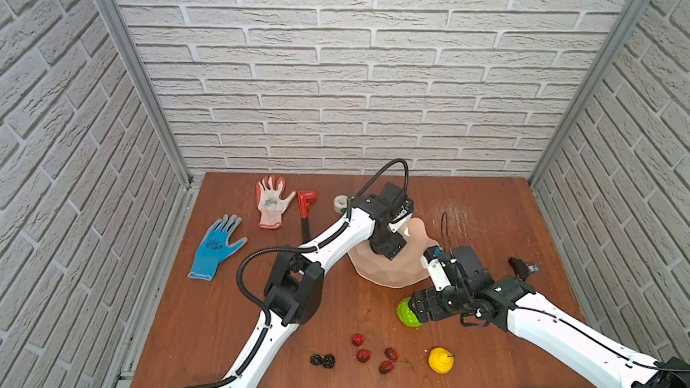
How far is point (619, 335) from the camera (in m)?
0.901
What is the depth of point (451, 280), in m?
0.679
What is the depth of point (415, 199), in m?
1.196
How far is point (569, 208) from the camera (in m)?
1.109
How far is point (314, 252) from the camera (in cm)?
66.3
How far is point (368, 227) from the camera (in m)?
0.748
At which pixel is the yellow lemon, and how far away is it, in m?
(441, 361), 0.818 m
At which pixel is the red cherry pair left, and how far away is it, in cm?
(358, 339), 87.1 cm
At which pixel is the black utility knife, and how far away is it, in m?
(521, 269), 1.015 m
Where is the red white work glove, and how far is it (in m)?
(272, 202), 1.161 m
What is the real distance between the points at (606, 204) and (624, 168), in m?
0.105
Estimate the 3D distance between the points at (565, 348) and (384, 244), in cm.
48.7
